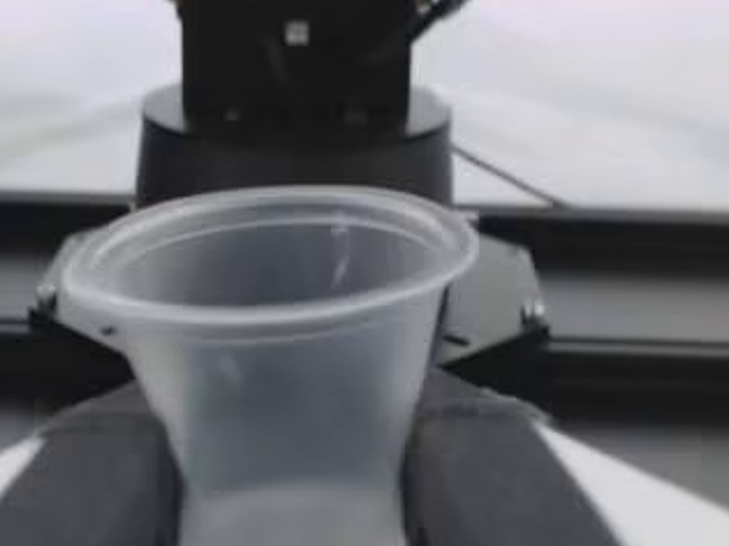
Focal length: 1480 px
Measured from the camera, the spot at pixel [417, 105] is 59.4 centimeters away.
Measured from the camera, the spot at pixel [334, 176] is 53.1 centimeters away.
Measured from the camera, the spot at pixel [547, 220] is 73.5 centimeters away.
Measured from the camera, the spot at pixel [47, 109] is 92.0 centimeters away.
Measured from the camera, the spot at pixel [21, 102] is 91.1 centimeters away.
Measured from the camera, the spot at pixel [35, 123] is 92.1 centimeters away.
